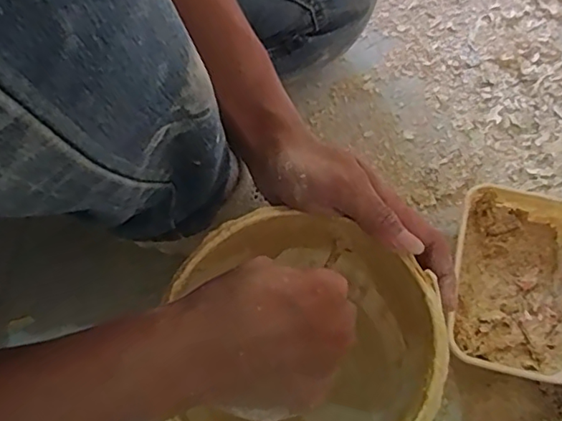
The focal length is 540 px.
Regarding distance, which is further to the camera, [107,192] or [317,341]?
[317,341]

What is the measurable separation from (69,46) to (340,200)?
216mm

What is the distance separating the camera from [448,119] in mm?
611

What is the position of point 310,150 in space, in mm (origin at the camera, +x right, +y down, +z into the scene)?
(20, -38, 358)

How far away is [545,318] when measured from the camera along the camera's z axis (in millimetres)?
497

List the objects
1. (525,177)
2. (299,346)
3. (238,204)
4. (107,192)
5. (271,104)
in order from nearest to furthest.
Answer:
(107,192)
(299,346)
(271,104)
(238,204)
(525,177)

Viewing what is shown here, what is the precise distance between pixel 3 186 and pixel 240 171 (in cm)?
30.7

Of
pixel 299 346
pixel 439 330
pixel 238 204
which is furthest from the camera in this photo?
pixel 238 204

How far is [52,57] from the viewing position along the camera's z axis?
154 mm

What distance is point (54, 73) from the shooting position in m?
0.159

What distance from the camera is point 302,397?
0.941ft

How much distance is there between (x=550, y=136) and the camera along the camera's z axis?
594 millimetres

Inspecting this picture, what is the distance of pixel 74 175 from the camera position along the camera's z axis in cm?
21.0

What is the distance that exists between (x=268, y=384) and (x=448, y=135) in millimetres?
414

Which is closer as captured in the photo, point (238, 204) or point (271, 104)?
point (271, 104)

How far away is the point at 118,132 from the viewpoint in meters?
0.211

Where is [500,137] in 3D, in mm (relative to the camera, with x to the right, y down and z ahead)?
(244, -79, 600)

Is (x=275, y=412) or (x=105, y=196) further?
(x=275, y=412)

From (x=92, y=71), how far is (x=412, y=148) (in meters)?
0.473

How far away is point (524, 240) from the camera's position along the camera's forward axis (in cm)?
53.4

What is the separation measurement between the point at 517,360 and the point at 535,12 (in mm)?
435

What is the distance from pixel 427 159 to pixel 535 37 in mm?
216

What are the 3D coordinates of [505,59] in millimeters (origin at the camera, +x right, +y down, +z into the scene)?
(263, -174, 638)
